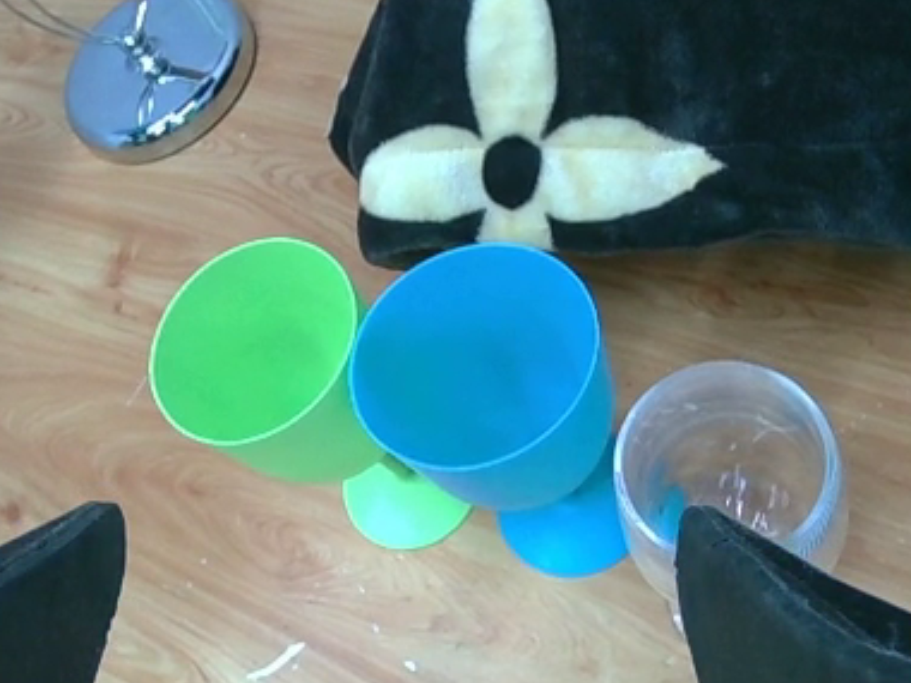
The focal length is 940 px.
Operator: The arm sets a ruler down so it separates the blue cup at (478, 377) from the green cup at (260, 331). Which side of the ruler is the green cup at (260, 331) on in the image, right or left?
Robot: left
Operator: With left and right reversed by mistake, which of the blue cup at (478, 377) or the green cup at (260, 331) would be picked as 'the one on the left'?
Robot: the blue cup
